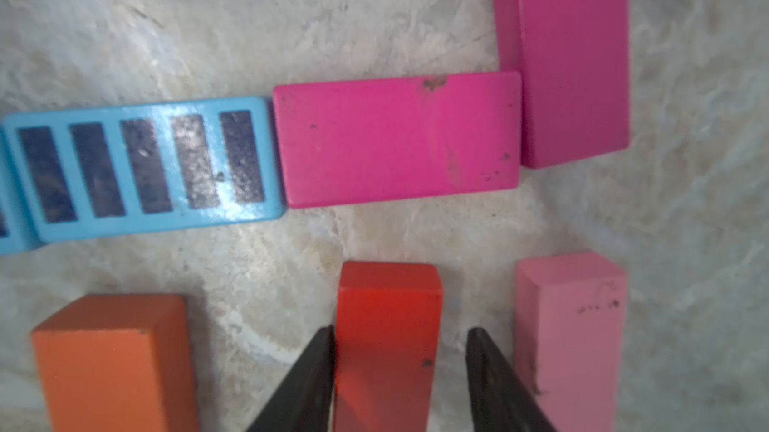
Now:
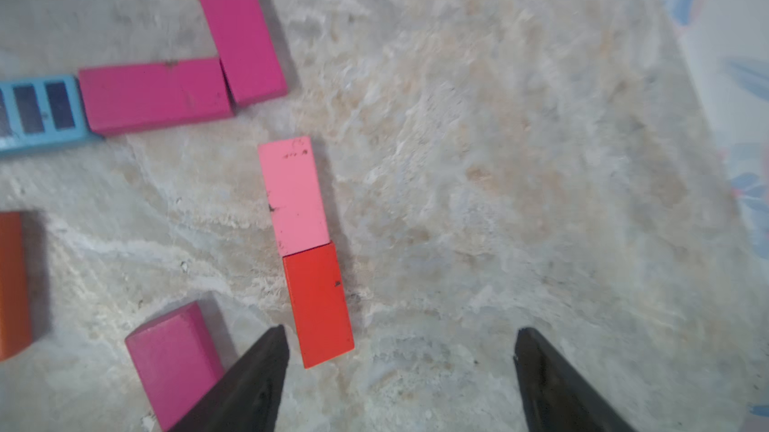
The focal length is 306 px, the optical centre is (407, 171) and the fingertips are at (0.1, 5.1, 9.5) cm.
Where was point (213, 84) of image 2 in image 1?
[501, 134]
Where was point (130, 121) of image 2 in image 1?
[351, 195]
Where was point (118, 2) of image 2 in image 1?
out of view
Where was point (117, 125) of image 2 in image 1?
[329, 200]
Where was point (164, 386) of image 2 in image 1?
out of view
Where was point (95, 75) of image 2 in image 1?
[302, 99]
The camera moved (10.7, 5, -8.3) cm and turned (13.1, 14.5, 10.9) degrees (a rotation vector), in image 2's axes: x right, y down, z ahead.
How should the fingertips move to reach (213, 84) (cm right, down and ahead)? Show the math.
In image 1: (501, 134)
Lens distortion: small
Corrected for the turn = (501, 134) rotated by (-13.1, -14.5, -10.9) degrees = (419, 195)
Parallax in x = 419 - 213 = 206 px
Pixels from centre = 419 - 407 = 12 px
Depth = (focal length · move right - pixels from centre · move ahead) / parallax = (306 · 10.7 - 12 · (-8.3)) / 206 = (3274.2 - (-99.6)) / 206 = 3373.8 / 206 = 16.4 cm
Right of the camera ≈ -10.4 cm
Down from the camera ≈ -4.4 cm
Offset = (right, down, depth) - fingertips = (-10.4, -4.4, 16.4) - (0.1, 5.1, 9.5) = (-10.5, -9.5, 6.9) cm
Between the fingers? no
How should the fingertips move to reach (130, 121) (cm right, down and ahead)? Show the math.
In image 1: (351, 195)
Lens distortion: small
Corrected for the turn = (351, 195) rotated by (-13.1, -14.5, -10.9) degrees = (274, 293)
Parallax in y = 293 - 121 = 172 px
Pixels from centre = 293 - 171 = 122 px
Depth = (focal length · move down - pixels from centre · move ahead) / parallax = (306 · 5 - 122 · (-8.3)) / 172 = (1530 - (-1012.6)) / 172 = 2542.6 / 172 = 14.8 cm
Right of the camera = (x - centre x) · depth / focal length = (130 - 407) · 14.8 / 306 = -13.4 cm
Down from the camera = (y - centre y) · depth / focal length = (121 - 171) · 14.8 / 306 = -2.4 cm
Offset = (right, down, depth) - fingertips = (-13.4, -2.4, 14.8) - (0.1, 5.1, 9.5) = (-13.5, -7.5, 5.3) cm
Between the fingers? no
